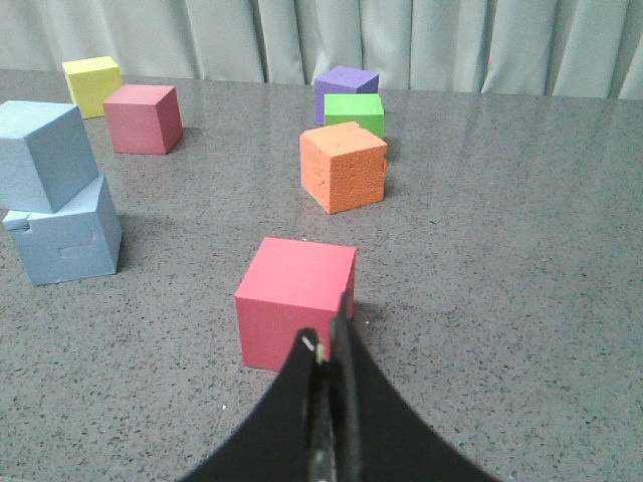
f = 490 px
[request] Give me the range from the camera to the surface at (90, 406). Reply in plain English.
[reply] The surface at (90, 406) appears at a camera distance of 29.5 centimeters.
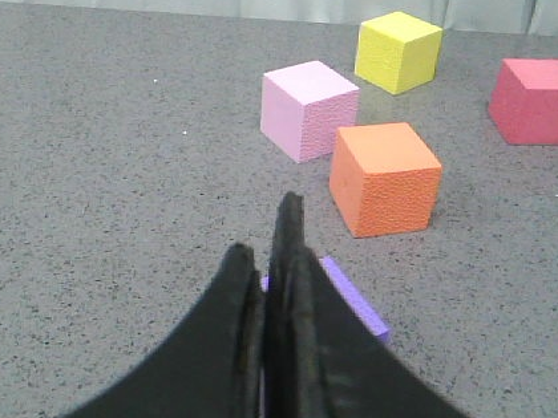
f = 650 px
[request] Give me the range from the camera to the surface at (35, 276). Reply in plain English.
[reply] The surface at (35, 276) appears at a camera distance of 43.7 centimeters.
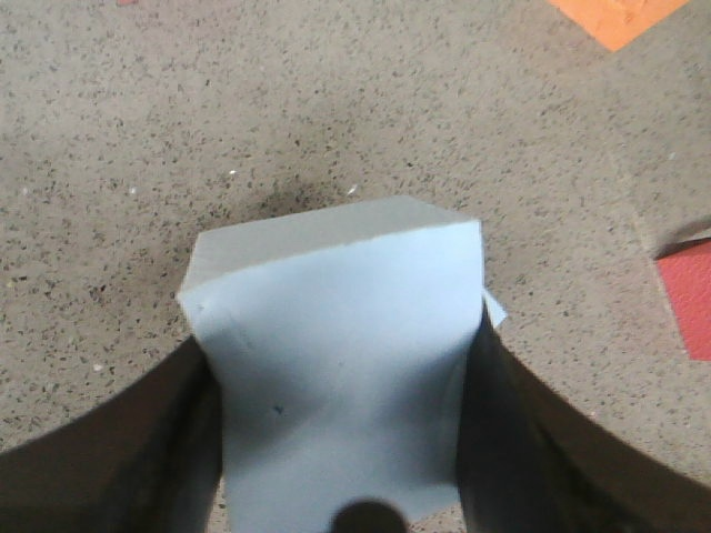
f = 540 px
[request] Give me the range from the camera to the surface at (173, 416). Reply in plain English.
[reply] The surface at (173, 416) appears at a camera distance of 8.2 centimeters.
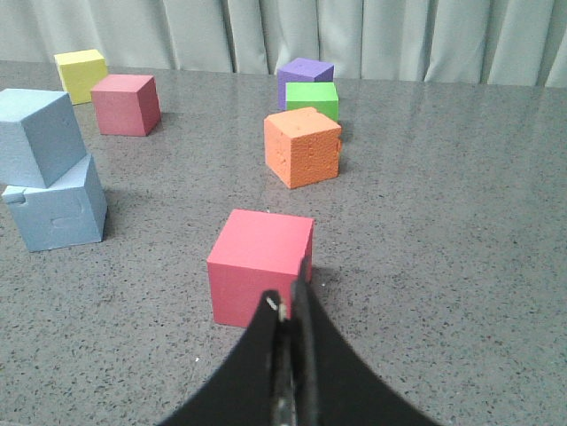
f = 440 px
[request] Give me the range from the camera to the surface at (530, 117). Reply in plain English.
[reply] The surface at (530, 117) appears at a camera distance of 61.3 centimeters.
